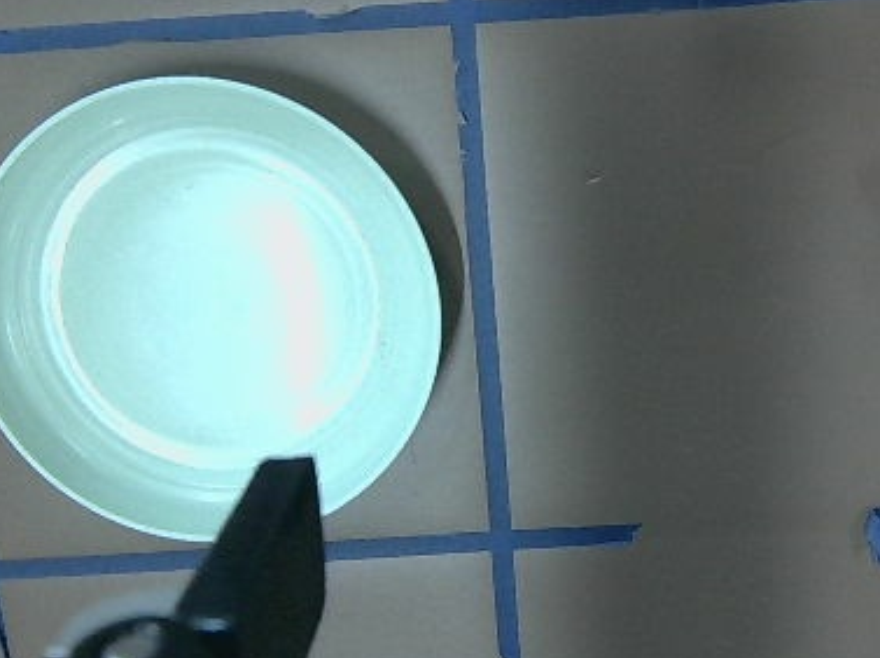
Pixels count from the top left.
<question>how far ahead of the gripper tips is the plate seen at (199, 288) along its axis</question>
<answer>about 29.9 cm</answer>
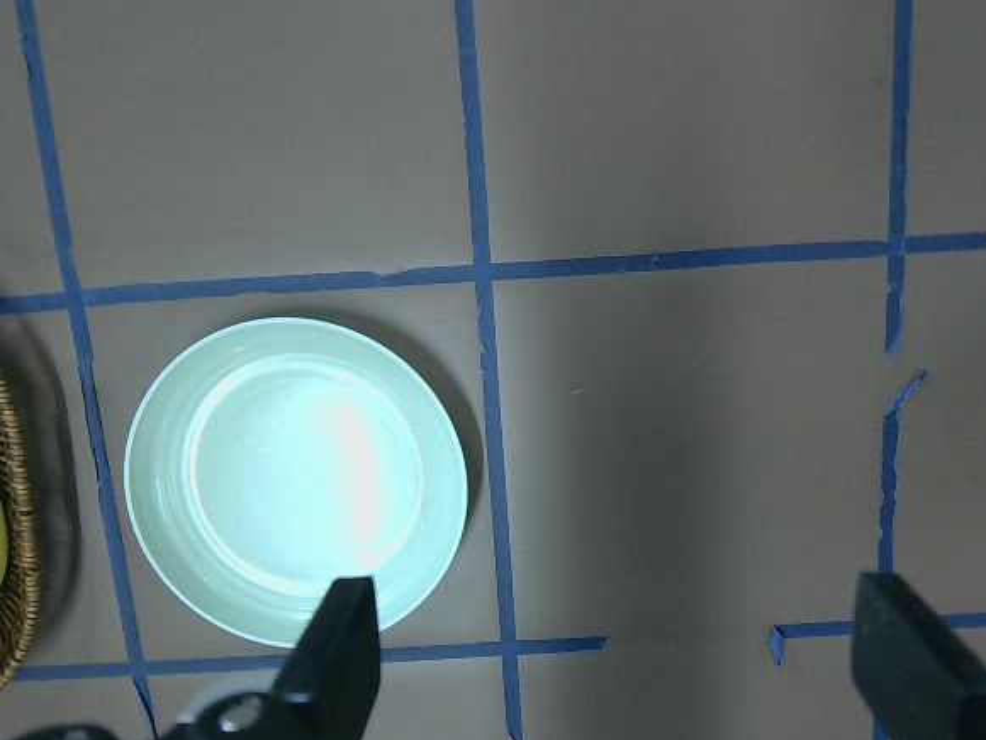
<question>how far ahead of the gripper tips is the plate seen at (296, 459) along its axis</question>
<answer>about 30.8 cm</answer>
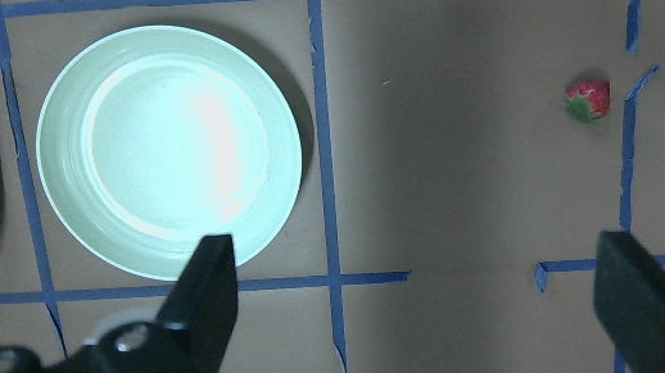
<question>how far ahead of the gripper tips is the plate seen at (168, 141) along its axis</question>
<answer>about 29.9 cm</answer>
